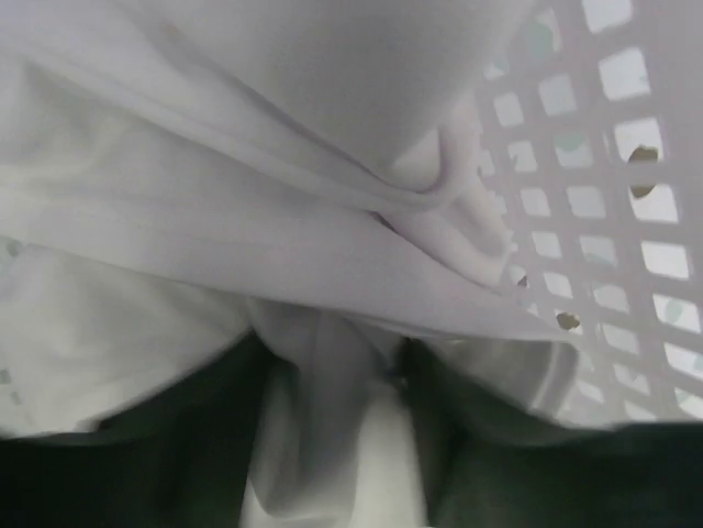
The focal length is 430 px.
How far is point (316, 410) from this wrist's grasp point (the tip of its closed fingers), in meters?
0.032

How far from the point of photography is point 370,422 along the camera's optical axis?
0.120 m

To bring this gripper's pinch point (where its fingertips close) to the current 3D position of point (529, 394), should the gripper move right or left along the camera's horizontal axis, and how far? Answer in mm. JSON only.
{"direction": "right", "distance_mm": 54}

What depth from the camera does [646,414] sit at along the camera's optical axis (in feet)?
0.307

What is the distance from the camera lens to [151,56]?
0.088 meters

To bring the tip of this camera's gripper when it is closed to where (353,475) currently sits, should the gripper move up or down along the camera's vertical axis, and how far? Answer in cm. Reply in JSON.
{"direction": "down", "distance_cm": 3.5}

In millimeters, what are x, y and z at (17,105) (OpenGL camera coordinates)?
(-88, 42, -110)

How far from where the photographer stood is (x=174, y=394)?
89 mm

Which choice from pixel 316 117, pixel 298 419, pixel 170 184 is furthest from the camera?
pixel 298 419

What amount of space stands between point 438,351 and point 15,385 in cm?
15.1

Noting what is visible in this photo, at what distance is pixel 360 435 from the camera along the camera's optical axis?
12.0 centimetres

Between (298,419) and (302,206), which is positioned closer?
(302,206)

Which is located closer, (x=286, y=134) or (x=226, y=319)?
(x=286, y=134)

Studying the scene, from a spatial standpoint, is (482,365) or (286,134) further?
(482,365)

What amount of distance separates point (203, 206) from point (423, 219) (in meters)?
0.051

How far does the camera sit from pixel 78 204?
0.114m

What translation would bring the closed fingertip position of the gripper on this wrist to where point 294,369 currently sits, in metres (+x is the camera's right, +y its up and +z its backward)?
(-0.010, -0.005, 0.026)

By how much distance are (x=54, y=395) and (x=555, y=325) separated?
0.518 ft

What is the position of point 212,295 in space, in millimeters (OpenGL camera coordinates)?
(-41, -8, -121)

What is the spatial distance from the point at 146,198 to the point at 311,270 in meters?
0.049

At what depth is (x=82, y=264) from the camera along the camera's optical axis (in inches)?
4.91

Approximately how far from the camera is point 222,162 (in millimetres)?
99

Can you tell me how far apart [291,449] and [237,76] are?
0.333 ft

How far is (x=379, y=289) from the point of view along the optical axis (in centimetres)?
9.0

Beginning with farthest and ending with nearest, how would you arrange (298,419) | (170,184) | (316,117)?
(298,419), (170,184), (316,117)

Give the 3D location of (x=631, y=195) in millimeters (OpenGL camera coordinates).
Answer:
(46, 12, -71)

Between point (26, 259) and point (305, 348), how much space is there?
93 millimetres
